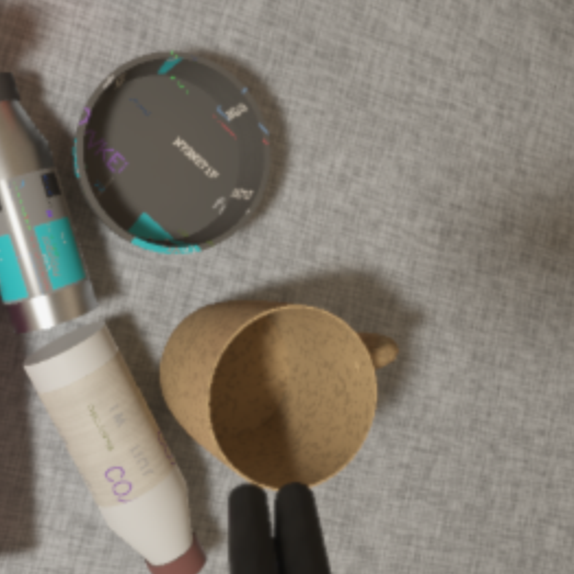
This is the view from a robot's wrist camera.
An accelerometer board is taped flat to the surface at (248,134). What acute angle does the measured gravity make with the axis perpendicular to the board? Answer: About 81 deg
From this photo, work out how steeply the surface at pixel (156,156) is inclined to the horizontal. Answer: About 0 deg
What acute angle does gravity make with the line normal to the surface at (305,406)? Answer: About 86 deg
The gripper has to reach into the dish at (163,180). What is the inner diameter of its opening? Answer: About 9.6 centimeters
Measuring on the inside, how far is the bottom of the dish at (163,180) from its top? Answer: About 2.7 centimeters
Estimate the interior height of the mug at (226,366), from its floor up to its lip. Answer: About 9.0 centimeters
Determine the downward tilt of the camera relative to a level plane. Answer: About 66 deg
